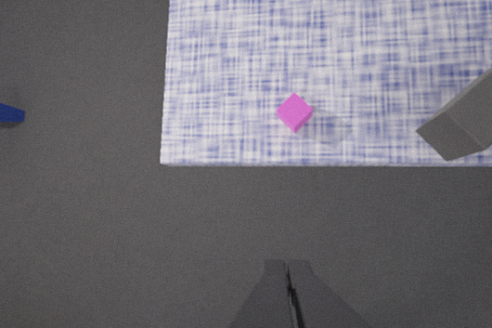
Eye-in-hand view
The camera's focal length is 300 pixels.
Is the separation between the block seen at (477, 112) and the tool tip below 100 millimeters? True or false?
false
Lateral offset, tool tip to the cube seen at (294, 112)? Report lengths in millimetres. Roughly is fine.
right: 25 millimeters
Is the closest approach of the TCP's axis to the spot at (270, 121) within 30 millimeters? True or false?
false
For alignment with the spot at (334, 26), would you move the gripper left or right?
right
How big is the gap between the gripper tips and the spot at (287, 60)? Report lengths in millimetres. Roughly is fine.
307 millimeters
